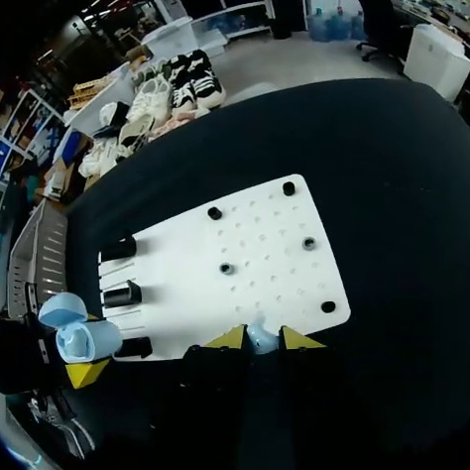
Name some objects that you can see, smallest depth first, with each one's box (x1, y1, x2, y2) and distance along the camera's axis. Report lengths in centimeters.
- white perforated board: [99, 175, 350, 360]; 20.5 cm
- black and white sneaker: [191, 68, 226, 109]; 55.9 cm
- black and white sneaker: [172, 81, 196, 114]; 57.3 cm
- white sneaker: [126, 75, 172, 127]; 58.1 cm

